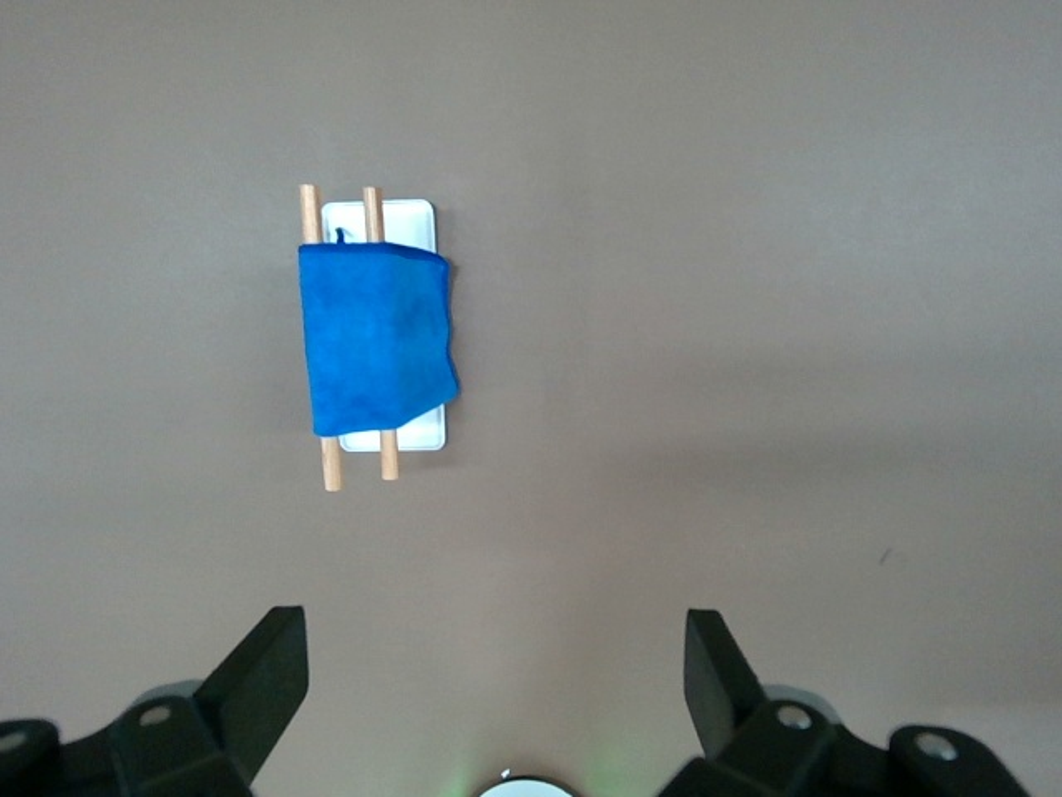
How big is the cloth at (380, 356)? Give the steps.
Physical size ≈ 15.1 cm
Edges: (371, 242), (386, 429)
Apparent size = √((386 - 371)² + (429 - 242)²) = 188 px
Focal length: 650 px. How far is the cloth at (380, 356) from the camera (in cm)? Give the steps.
Depth = focal length · physical size / apparent size = 650 · 15.1 / 188 = 52.2 cm
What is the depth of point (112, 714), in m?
0.712
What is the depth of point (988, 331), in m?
0.612
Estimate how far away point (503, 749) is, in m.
0.705
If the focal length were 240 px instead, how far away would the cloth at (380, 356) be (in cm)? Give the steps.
Depth = focal length · physical size / apparent size = 240 · 15.1 / 188 = 19.3 cm
